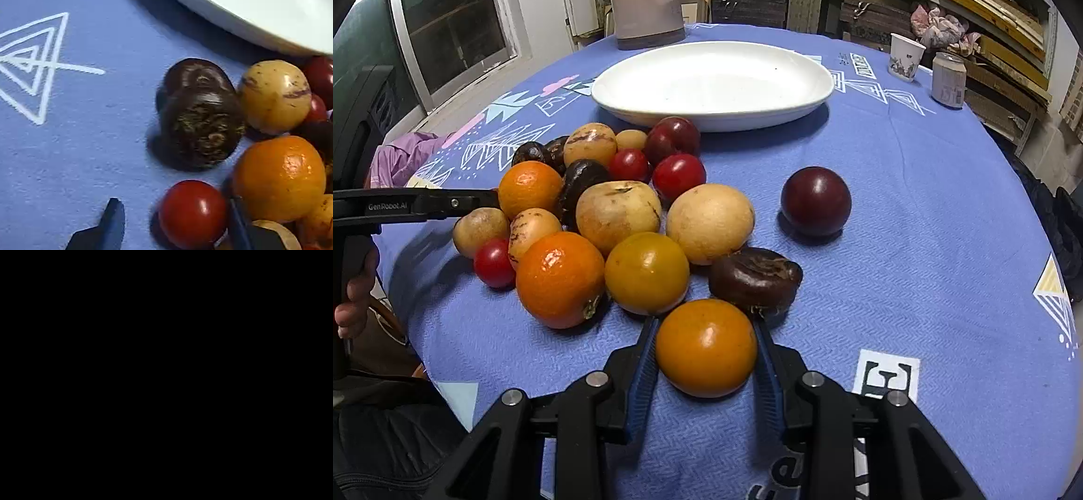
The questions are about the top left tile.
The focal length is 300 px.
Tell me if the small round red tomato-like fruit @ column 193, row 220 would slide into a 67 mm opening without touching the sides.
yes
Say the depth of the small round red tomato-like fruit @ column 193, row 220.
114 mm
